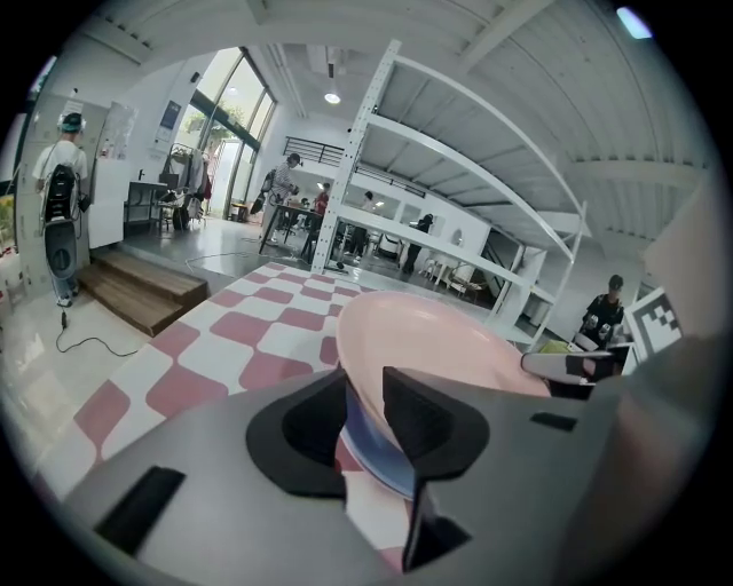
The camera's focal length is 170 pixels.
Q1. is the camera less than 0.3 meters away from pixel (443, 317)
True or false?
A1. true

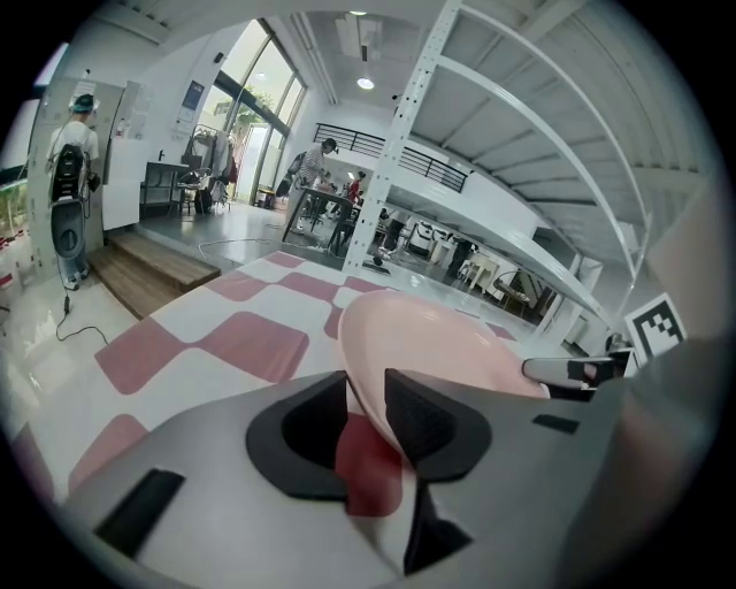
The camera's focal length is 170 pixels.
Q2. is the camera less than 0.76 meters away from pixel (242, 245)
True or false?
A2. false

